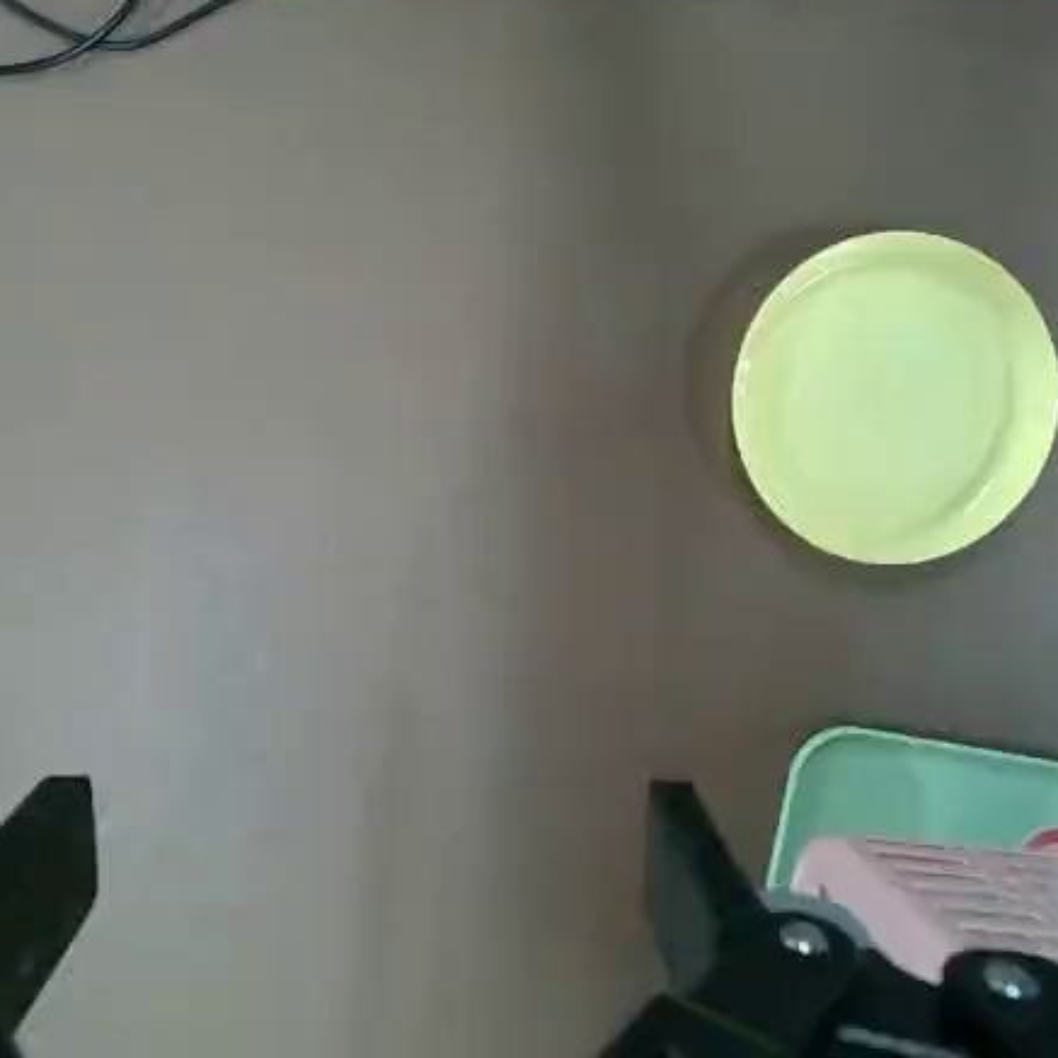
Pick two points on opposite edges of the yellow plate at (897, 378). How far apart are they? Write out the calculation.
Physical size ≈ 18.5 cm
Edge pixels: (895, 233), (895, 562)
Size in pixels = 562 − 233 = 329 px
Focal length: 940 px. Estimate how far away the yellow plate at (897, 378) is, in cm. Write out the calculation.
Distance = focal length × physical size / size in pixels = 940 × 18.5 / 329 = 52.9 cm
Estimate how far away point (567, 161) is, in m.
0.53
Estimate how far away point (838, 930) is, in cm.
9.6
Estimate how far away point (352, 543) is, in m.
0.54
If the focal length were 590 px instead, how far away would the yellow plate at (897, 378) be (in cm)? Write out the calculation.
Distance = focal length × physical size / size in pixels = 590 × 18.5 / 329 = 33.2 cm
